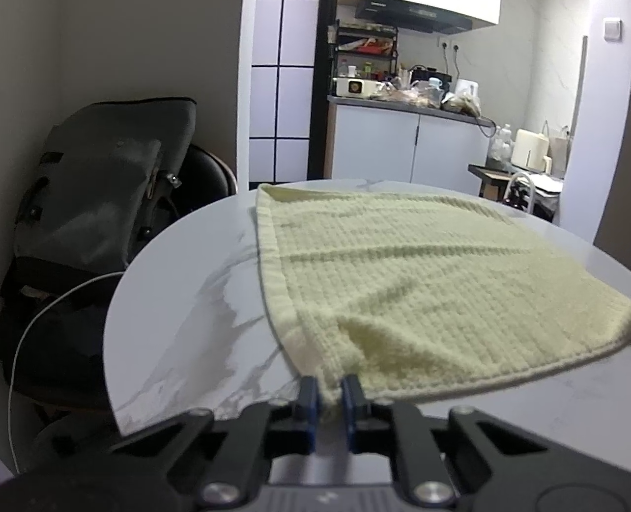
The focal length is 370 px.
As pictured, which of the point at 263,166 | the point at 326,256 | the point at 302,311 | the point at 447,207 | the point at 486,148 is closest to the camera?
the point at 302,311

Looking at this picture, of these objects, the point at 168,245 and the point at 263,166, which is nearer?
the point at 168,245

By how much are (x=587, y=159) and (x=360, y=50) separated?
5.386 feet

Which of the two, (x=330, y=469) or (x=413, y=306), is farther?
(x=413, y=306)

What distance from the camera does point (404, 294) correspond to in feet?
0.816

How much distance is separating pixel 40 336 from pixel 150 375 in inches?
18.89

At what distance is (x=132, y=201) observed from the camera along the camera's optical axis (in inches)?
23.50

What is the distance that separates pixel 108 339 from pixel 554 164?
2.478 meters

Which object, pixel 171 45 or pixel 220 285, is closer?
pixel 220 285

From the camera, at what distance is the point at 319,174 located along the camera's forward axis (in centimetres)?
262.0

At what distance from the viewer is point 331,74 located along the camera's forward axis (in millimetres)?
2220

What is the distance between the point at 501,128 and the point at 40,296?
2.686 m

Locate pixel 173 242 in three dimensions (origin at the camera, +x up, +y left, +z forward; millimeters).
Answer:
(15, 131, 318)

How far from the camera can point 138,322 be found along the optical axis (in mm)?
211

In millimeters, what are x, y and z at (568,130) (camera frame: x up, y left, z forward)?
(902, -1660, 1890)

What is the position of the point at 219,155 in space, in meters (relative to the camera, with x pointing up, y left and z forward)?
(0.248, 0.232, 0.838)

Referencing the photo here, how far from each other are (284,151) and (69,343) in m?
2.285

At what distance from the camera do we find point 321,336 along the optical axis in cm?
19.4

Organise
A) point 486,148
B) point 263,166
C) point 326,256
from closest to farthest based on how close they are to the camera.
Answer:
point 326,256 < point 486,148 < point 263,166

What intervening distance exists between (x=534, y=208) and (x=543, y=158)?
96.4 centimetres

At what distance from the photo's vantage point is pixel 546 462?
0.055 m

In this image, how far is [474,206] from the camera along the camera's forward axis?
1.506 feet

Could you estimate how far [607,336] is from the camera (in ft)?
0.695
